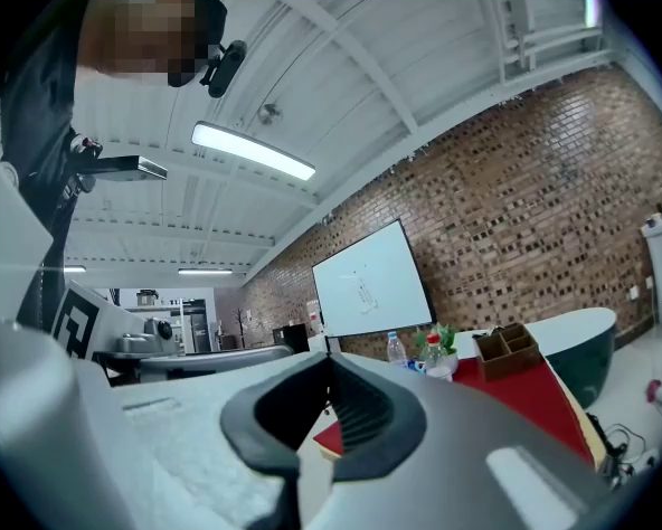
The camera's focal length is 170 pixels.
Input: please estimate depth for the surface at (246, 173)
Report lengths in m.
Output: Depth: 1.860 m.
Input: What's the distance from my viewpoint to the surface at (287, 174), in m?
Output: It's about 2.126 m away.
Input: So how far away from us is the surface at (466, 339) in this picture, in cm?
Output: Its depth is about 101.1 cm.
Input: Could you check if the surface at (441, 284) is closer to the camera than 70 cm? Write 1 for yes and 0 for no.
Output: 0
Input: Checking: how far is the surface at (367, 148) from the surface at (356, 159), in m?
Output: Looks like 0.219 m.
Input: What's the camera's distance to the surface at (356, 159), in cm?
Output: Close to 210.3 cm.
